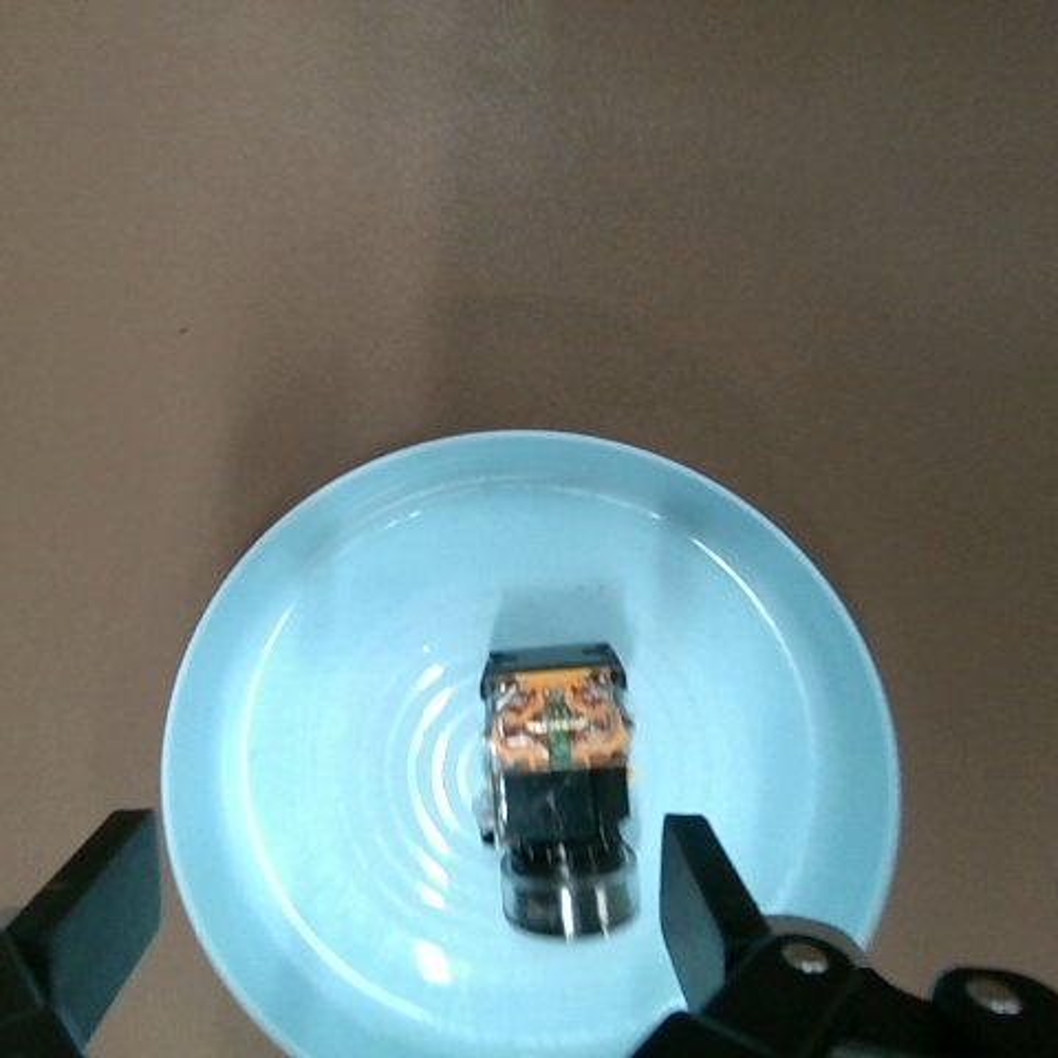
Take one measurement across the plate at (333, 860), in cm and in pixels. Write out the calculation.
True span ≈ 18.4 cm
Edges: (164, 745), (893, 745)
Apparent span = 893 − 164 = 729 px
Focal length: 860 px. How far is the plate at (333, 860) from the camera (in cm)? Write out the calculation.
Depth = focal length × true span ÷ apparent span = 860 × 18.4 ÷ 729 = 21.7 cm
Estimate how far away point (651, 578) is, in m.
0.219
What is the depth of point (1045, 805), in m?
0.225
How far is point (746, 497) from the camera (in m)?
0.225
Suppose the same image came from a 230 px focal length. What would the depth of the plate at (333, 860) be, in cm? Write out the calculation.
Depth = focal length × true span ÷ apparent span = 230 × 18.4 ÷ 729 = 5.8 cm
